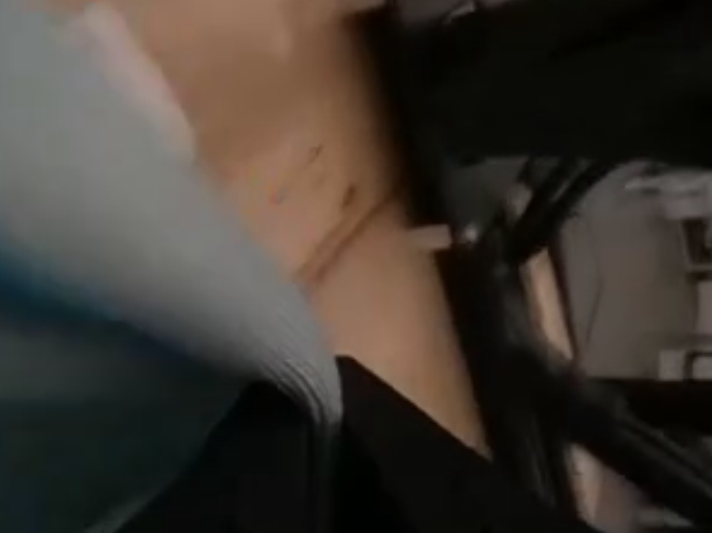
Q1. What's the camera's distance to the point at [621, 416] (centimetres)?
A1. Approximately 39.7 cm.

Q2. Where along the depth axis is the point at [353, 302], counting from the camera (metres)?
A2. Approximately 0.304 m.

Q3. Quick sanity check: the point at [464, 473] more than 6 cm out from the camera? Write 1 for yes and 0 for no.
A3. 1

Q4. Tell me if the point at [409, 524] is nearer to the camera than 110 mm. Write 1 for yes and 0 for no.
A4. 1

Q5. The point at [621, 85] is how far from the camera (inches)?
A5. Approximately 6.7 in.

